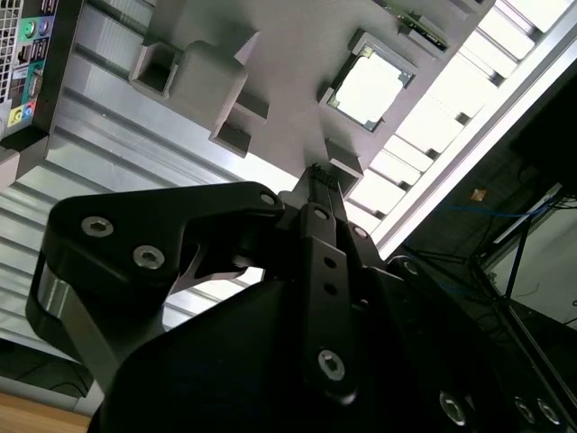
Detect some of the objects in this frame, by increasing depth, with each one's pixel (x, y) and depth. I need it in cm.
black metal stand: [334, 336]; 7.3 cm
computer motherboard port panel: [37, 36]; 24.9 cm

